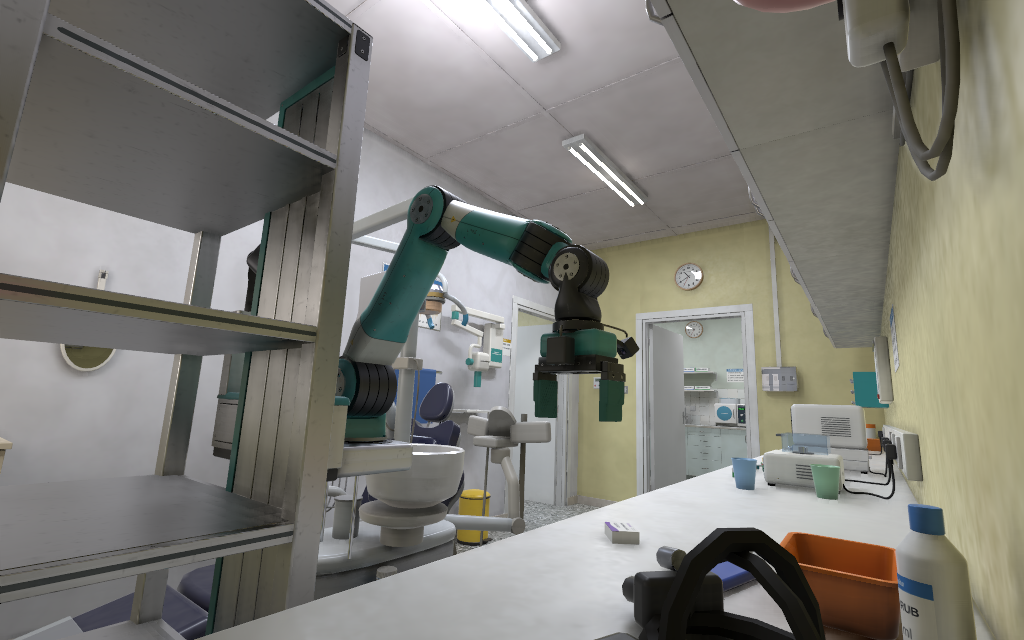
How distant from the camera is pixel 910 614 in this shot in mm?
405

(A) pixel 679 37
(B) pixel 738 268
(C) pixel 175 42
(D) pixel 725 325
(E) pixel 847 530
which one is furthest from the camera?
(D) pixel 725 325

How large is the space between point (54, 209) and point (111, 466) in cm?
116.1

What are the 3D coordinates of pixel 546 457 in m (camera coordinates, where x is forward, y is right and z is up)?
(5.347, 0.392, -1.562)

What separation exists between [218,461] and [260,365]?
2.130m

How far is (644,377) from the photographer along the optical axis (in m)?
5.162

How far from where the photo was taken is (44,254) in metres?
2.010

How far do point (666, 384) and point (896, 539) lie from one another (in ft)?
15.659

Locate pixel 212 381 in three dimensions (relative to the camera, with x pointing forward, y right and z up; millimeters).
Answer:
(2489, -1583, -325)

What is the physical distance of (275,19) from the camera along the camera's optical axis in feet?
2.356

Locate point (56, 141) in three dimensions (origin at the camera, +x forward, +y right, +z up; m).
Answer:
(0.653, -0.632, 0.248)

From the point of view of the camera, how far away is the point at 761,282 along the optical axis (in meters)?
4.615

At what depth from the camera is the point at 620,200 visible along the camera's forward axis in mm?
4412

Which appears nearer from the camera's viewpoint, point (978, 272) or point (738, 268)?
point (978, 272)

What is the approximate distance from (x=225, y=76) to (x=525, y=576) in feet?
3.181

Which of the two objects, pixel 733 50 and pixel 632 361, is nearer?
pixel 733 50

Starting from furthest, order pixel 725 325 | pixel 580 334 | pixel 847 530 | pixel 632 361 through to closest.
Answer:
pixel 725 325 > pixel 632 361 > pixel 847 530 > pixel 580 334

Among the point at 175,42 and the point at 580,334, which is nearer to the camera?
the point at 580,334

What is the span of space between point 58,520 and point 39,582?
19.9 cm

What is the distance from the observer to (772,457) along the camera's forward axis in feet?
4.791

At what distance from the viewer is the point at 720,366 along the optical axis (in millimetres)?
7904

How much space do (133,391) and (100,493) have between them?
6.155 feet

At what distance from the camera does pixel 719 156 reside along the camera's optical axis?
358.7 cm
